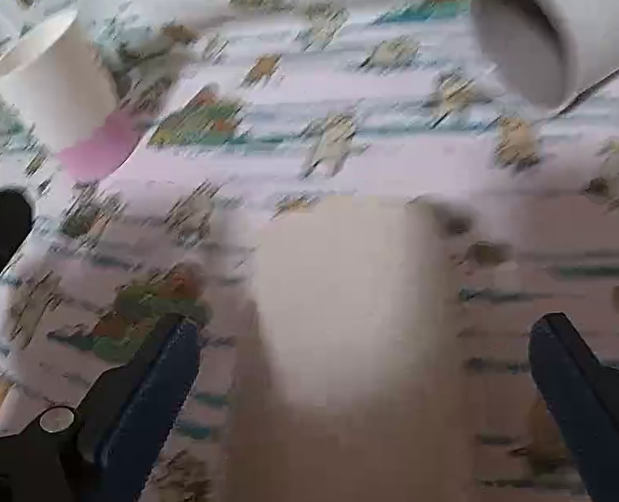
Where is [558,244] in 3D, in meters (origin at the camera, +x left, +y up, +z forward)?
(-0.105, 0.001, 0.192)

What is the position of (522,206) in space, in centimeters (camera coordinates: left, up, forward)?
(-9.6, 1.9, 21.0)

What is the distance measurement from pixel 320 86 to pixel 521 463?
25.2 cm

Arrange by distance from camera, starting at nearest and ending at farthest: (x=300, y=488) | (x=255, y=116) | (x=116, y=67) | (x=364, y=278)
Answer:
(x=300, y=488)
(x=364, y=278)
(x=255, y=116)
(x=116, y=67)

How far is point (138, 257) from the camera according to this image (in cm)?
27.4

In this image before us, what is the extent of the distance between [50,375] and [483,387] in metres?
0.219

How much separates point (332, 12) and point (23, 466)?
353 millimetres

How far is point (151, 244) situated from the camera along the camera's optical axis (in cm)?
27.7

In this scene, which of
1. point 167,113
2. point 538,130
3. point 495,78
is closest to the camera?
point 538,130

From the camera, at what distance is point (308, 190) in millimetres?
261

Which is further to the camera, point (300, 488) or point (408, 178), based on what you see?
point (408, 178)

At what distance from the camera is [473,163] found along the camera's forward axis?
234mm

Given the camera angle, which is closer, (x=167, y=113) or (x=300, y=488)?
(x=300, y=488)

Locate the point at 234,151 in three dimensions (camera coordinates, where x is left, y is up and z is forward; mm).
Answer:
(47, 61, 302)

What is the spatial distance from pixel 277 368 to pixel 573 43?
0.588ft

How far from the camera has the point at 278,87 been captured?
32.4 cm

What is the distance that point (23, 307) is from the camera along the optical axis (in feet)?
0.926

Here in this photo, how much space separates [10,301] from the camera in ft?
0.949

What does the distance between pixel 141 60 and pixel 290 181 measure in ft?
0.808

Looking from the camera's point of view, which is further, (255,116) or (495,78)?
(255,116)

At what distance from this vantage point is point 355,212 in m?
0.154

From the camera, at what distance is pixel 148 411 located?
0.089 m

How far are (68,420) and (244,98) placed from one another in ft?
0.944
